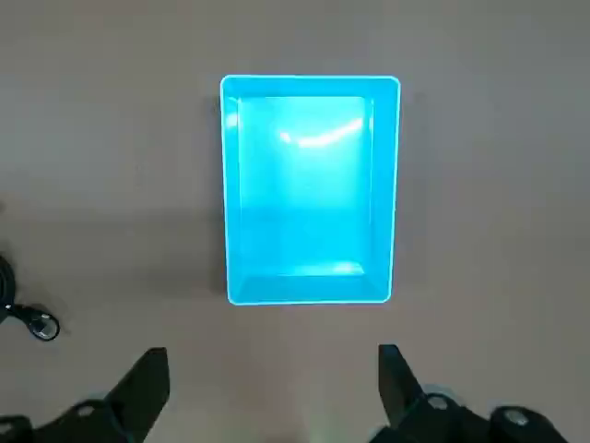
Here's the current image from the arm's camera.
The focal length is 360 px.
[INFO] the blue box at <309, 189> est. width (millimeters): 244
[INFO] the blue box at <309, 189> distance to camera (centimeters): 59.4
